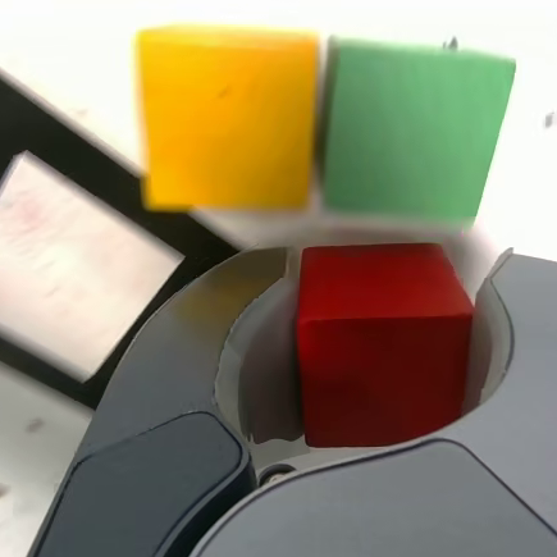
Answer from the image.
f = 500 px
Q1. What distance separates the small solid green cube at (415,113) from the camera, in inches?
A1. 4.7

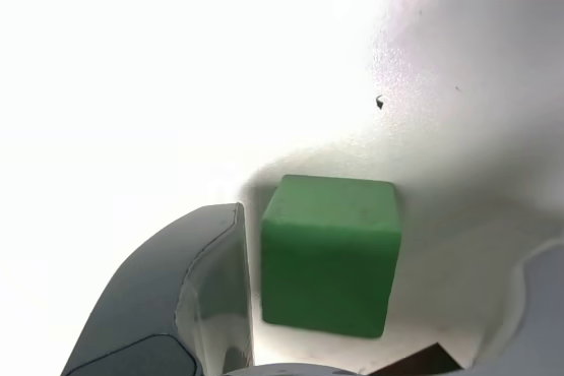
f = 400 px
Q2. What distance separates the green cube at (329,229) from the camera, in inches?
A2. 4.4

